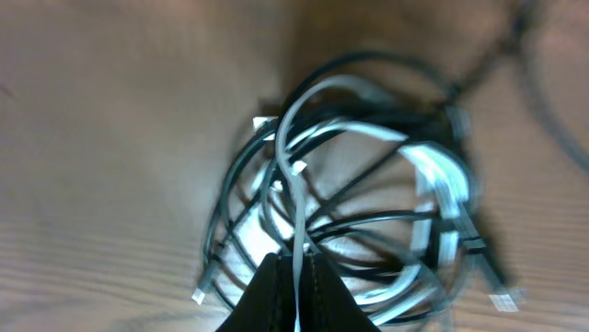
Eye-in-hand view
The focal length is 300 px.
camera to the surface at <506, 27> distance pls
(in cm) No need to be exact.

about 15 cm

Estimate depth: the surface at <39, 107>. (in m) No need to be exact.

about 0.17 m

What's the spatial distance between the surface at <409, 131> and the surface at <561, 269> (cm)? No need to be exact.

about 13 cm

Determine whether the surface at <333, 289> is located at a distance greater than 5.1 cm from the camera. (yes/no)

yes

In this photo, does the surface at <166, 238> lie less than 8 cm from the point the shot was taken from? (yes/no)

no

